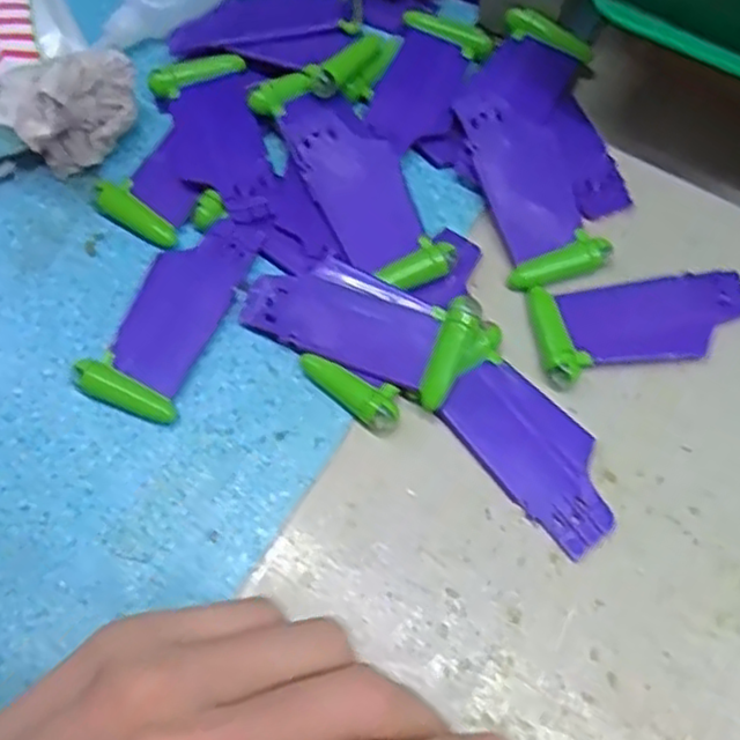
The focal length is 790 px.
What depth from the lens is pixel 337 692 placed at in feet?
0.608

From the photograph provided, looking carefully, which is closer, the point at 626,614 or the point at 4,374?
the point at 626,614

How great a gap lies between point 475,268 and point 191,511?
0.497 feet

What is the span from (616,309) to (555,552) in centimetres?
10.2

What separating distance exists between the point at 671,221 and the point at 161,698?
0.915ft

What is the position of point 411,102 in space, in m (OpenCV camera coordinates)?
(0.018, -0.118, 0.348)

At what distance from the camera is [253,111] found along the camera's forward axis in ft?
1.138

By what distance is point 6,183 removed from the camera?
350 millimetres

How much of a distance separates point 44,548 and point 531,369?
0.195 m

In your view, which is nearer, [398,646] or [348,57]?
[398,646]

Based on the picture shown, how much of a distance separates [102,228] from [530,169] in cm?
18.7

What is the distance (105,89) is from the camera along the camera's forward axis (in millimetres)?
331

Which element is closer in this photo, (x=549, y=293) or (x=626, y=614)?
(x=626, y=614)

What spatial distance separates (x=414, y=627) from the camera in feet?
0.906

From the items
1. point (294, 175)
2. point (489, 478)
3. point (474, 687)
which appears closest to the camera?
point (474, 687)

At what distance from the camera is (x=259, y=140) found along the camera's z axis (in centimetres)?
34.5

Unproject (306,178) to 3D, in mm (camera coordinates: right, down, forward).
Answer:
(-27, -81, 333)

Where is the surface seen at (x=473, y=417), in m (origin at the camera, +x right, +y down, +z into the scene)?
(0.039, 0.018, 0.301)

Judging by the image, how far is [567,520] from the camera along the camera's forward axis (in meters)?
0.287

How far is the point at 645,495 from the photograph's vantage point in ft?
0.960

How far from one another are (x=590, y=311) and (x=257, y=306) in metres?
0.134

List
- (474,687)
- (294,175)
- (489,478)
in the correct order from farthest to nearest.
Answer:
(294,175) → (489,478) → (474,687)

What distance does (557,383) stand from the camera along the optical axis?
0.308m
